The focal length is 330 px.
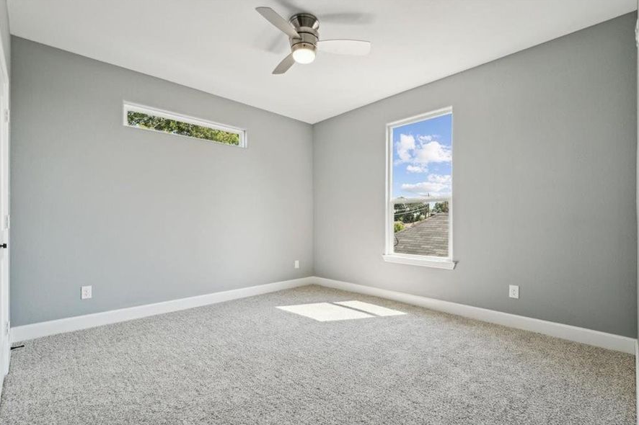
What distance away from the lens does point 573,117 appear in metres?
2.71

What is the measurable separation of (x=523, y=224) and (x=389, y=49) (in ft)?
6.50

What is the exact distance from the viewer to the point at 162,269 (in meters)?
3.51

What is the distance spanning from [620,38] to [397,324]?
9.53 ft

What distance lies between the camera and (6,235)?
223cm

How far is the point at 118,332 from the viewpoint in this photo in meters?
2.88

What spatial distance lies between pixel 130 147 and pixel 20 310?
5.53 feet

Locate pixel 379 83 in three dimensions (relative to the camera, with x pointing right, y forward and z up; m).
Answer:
(0.67, 3.69, 1.45)

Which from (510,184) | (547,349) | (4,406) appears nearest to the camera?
(4,406)

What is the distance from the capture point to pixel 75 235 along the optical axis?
2.97 metres

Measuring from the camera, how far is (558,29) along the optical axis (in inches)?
105

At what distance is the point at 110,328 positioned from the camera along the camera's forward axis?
297 centimetres

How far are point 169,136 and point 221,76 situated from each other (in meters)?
0.86

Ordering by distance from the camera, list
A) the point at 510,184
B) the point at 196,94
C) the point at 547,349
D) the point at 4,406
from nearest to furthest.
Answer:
the point at 4,406, the point at 547,349, the point at 510,184, the point at 196,94

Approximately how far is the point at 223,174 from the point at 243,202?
0.44 m

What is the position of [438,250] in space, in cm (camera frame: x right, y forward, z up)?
(132, 366, -42)

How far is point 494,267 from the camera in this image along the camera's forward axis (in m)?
3.17

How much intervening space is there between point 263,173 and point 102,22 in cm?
234

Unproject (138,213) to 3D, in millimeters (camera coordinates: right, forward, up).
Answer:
(-1852, 3350, -11)

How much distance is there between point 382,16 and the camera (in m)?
2.51

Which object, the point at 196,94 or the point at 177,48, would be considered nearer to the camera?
the point at 177,48

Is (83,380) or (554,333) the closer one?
(83,380)

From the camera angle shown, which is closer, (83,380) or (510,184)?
(83,380)
